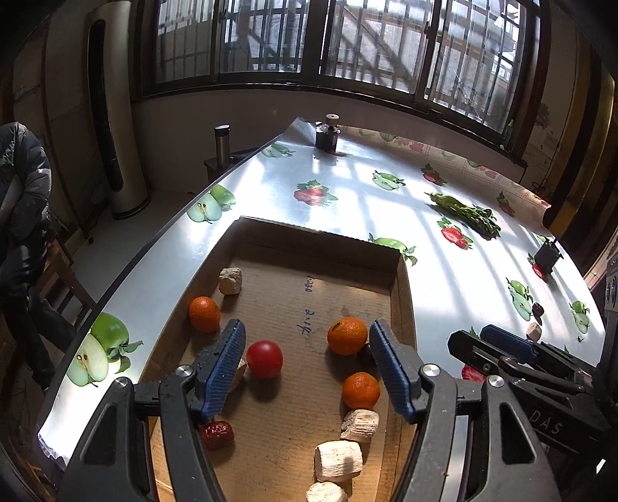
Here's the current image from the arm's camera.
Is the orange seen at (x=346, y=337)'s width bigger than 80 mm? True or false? false
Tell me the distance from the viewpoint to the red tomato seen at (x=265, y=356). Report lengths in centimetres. 17.1 cm
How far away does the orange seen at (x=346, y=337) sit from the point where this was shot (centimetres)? 18.8 cm
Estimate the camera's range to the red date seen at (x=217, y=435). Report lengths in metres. 0.129 m
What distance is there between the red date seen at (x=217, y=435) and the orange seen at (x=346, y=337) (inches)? 5.1 in
